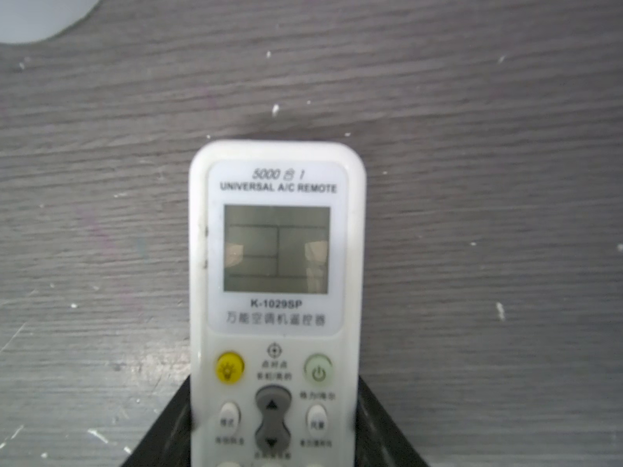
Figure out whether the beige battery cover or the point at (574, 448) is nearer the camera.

I can't tell, because I don't see any beige battery cover.

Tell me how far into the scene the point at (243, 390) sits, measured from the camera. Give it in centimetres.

6.8 centimeters.

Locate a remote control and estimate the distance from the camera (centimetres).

(276, 250), 6.9 centimeters

